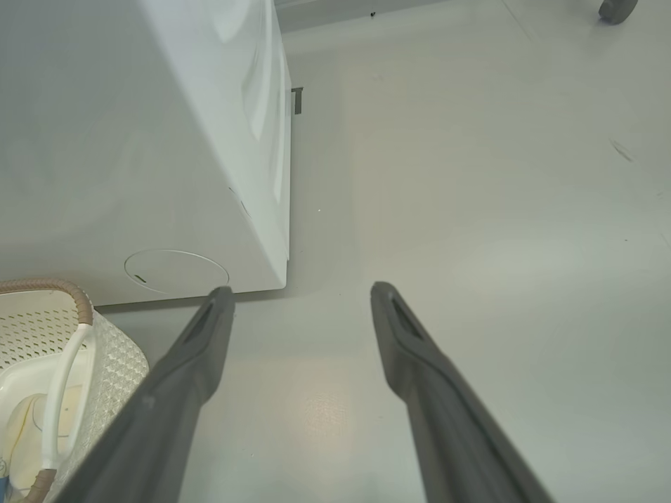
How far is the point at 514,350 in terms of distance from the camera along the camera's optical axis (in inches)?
15.03

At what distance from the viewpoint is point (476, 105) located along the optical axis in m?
0.592

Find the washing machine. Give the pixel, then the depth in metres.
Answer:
(135, 138), 0.205 metres

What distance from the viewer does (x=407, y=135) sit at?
57.1 centimetres

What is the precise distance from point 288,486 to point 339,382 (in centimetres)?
11.0

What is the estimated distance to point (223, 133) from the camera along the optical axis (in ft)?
0.789

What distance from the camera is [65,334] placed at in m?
0.382

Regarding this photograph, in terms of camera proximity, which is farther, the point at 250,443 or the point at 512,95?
the point at 512,95

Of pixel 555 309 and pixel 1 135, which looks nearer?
pixel 1 135

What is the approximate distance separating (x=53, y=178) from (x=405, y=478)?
391 mm

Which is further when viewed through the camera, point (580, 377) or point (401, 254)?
point (401, 254)

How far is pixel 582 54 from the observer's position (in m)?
0.633

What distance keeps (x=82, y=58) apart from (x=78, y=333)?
212 mm

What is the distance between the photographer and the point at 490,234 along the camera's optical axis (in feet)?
1.509

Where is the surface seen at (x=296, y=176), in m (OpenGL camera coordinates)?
(-0.064, 0.119, -0.546)

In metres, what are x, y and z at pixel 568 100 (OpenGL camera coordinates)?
(0.372, 0.242, -0.576)

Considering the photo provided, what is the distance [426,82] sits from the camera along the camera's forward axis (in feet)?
2.090

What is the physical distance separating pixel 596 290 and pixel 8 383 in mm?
740

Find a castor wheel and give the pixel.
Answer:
(616, 6)
